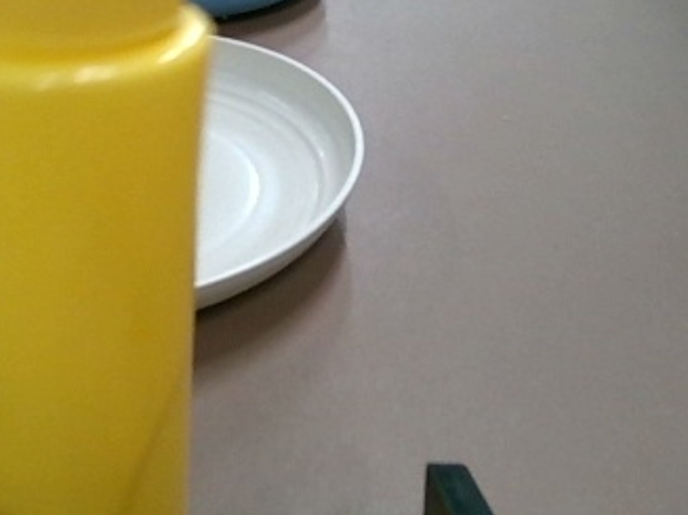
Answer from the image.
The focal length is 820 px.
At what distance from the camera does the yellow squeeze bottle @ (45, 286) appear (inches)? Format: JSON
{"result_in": 4.2}
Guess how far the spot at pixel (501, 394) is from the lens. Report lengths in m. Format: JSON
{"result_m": 0.247}
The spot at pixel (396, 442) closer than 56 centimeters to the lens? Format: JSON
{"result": true}
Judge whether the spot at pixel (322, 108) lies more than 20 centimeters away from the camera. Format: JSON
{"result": true}
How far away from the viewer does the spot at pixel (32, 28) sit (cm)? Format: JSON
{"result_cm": 9.0}
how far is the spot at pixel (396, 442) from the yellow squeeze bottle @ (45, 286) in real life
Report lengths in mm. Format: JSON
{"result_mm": 141}
